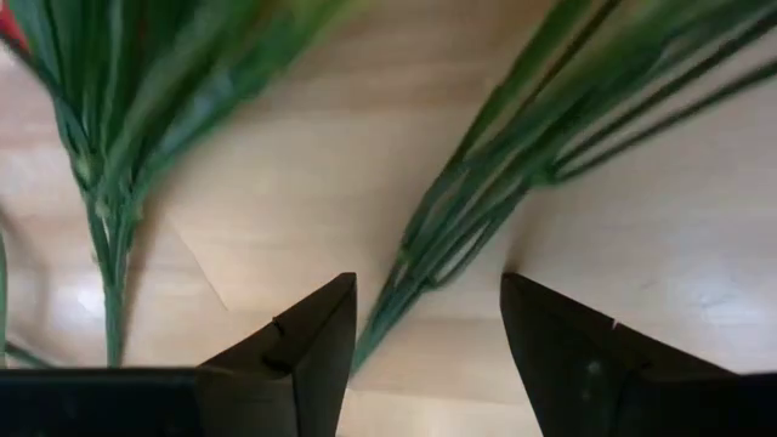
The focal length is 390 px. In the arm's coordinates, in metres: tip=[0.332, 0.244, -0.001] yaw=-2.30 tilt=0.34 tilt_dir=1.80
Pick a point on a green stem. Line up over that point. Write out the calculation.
Green stem: pixel (401, 298)
Going straight down, the gripper lands at: (428, 285)
Error right in the image ≈ -0.007 m
Error up in the image ≈ -0.005 m
Image right, in the arm's axes = (cos(yaw), sin(yaw)) = (cos(-2.30), sin(-2.30)) = (-0.666, -0.746)
Image up, in the arm's axes = (-sin(yaw), cos(yaw)) = (0.746, -0.666)
Move = error right × image right + error up × image up = -0.007 × (-0.666, -0.746) + (-0.005) × (0.746, -0.666) = (0.001, 0.009) m
Goal = tip + move = (0.332, 0.244) + (0.001, 0.009) = (0.333, 0.253) m
Length of the move = √(0.001² + 0.009²) = 0.009 m
Lined up before the move (within 0.02 m)? 0.009 < 0.02, so yes
